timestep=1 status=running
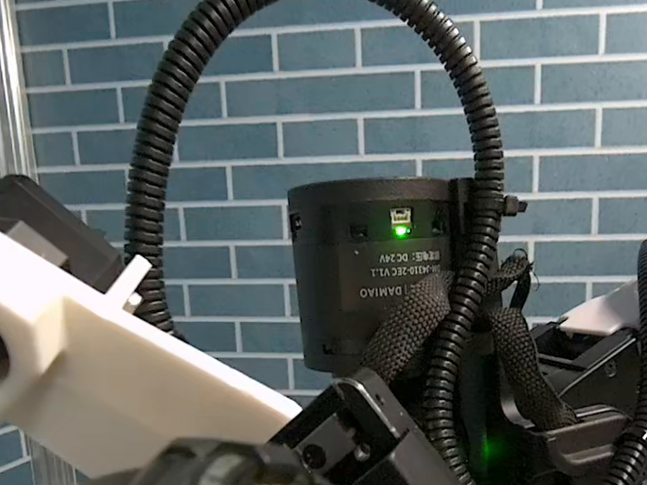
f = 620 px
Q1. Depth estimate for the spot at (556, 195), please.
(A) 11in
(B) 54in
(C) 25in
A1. (C) 25in

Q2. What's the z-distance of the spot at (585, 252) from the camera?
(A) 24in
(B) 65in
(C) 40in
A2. (A) 24in

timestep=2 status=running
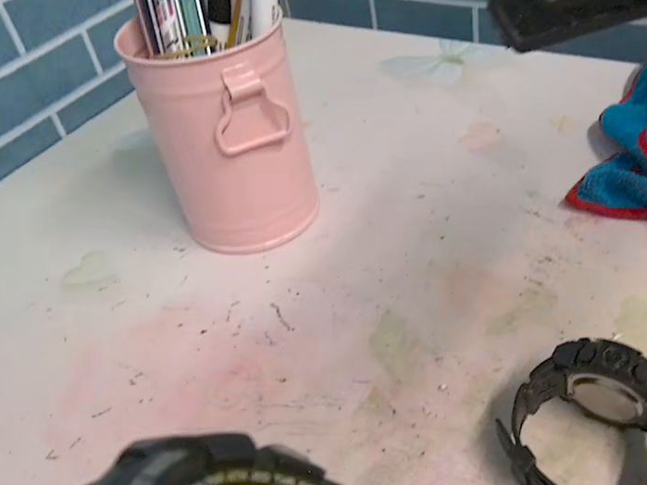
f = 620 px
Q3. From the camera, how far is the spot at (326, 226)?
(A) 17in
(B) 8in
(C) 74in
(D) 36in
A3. (A) 17in

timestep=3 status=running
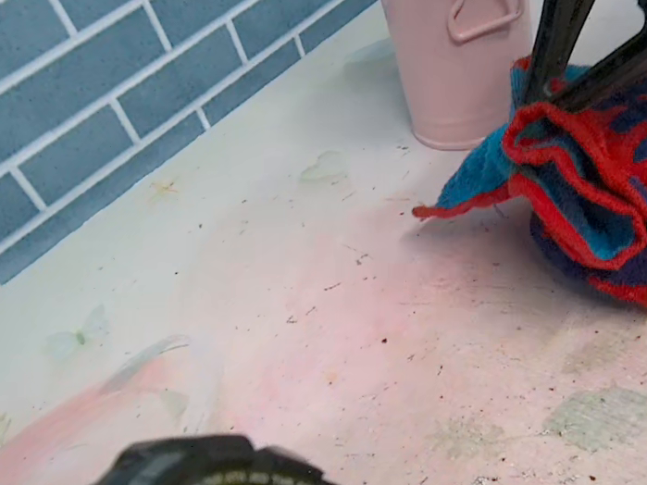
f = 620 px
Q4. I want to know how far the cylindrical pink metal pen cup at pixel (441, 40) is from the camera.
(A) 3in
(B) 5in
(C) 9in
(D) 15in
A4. (D) 15in

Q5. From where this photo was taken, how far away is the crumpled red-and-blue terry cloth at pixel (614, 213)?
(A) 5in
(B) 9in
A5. (B) 9in

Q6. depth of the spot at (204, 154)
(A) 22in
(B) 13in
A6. (A) 22in

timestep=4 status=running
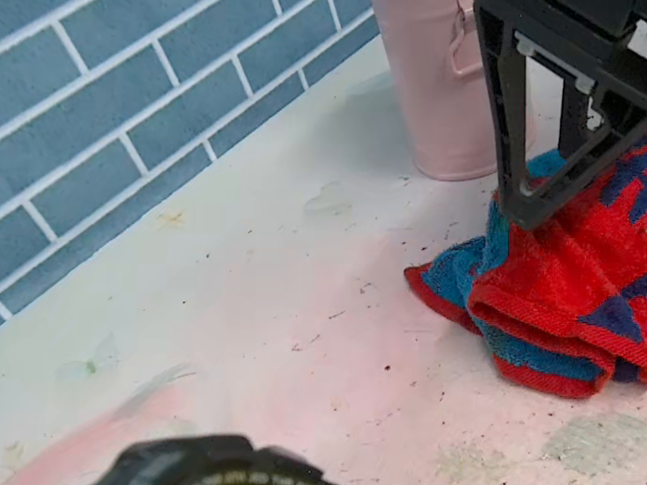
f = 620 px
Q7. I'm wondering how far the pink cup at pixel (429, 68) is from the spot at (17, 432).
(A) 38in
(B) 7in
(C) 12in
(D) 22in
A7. (C) 12in

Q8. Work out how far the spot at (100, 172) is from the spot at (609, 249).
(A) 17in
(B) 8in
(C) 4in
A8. (A) 17in

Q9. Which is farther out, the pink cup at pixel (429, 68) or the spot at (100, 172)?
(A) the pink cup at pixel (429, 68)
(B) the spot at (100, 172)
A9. (B) the spot at (100, 172)

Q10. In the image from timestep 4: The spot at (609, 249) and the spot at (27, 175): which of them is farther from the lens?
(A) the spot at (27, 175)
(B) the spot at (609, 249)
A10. (A) the spot at (27, 175)

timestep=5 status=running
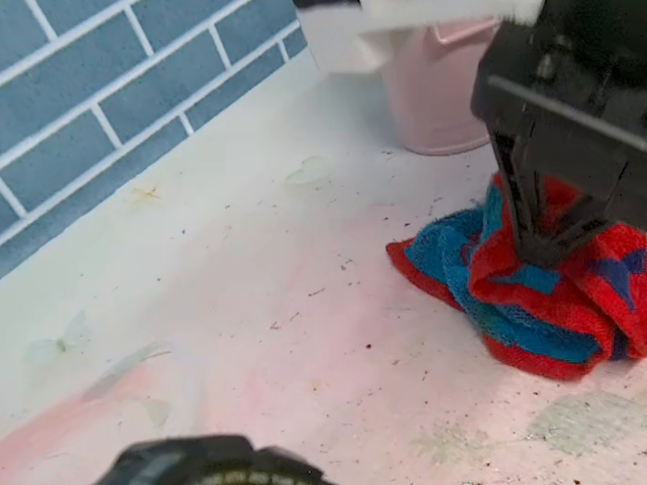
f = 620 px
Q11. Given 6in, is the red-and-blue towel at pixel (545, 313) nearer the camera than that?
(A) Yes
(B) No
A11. (B) No

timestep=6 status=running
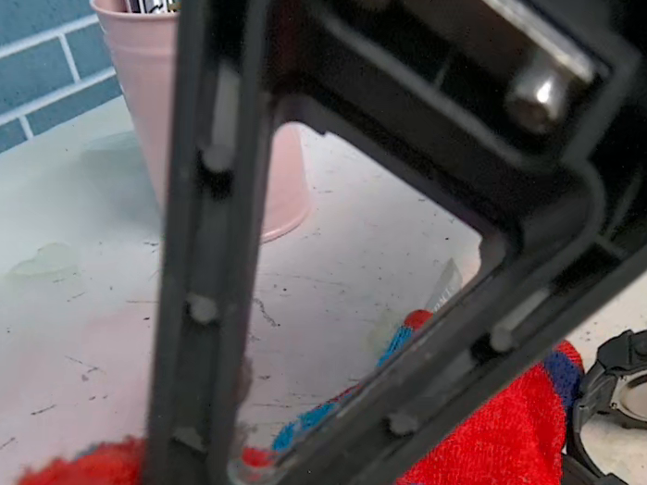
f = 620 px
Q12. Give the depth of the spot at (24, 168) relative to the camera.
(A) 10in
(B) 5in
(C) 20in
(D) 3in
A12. (C) 20in

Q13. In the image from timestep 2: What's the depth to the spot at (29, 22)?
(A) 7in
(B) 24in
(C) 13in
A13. (B) 24in

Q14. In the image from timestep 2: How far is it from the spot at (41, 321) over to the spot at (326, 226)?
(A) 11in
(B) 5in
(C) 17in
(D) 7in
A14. (D) 7in

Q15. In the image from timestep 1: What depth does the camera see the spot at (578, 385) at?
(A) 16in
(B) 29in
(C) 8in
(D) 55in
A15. (C) 8in

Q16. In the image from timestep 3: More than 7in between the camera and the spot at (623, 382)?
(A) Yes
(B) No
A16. (A) Yes

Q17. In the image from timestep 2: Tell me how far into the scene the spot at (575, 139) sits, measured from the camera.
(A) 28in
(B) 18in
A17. (B) 18in

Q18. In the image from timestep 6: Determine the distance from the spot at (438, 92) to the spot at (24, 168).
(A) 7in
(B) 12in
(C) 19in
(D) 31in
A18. (C) 19in

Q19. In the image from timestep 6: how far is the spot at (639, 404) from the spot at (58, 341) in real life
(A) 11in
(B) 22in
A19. (A) 11in

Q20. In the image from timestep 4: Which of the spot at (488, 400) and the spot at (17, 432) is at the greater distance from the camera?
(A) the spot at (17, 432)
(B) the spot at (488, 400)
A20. (A) the spot at (17, 432)

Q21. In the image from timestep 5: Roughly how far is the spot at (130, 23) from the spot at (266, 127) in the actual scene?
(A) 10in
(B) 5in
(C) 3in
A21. (B) 5in

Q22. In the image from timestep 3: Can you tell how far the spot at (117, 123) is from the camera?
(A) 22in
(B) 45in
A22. (A) 22in

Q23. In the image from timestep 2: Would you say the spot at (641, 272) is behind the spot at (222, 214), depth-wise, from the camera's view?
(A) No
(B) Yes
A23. (A) No

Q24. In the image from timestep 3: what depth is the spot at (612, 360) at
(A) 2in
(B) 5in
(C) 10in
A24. (C) 10in

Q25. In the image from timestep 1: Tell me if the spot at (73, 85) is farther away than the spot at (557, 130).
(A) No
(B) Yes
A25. (B) Yes

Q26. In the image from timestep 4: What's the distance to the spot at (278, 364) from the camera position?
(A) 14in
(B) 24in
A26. (A) 14in

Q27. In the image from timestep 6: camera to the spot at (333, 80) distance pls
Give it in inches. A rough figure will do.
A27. 3in

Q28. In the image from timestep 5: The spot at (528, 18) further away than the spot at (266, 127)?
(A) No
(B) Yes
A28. (A) No

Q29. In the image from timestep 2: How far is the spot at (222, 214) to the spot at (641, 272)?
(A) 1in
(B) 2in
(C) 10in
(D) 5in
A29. (C) 10in

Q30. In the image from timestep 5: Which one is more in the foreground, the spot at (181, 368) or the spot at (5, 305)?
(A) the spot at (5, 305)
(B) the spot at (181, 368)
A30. (B) the spot at (181, 368)

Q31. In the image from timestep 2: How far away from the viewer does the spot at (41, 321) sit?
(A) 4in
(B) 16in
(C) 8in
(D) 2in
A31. (B) 16in

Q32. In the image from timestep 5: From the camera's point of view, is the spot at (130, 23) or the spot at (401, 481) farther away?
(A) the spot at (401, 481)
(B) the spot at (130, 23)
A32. (B) the spot at (130, 23)

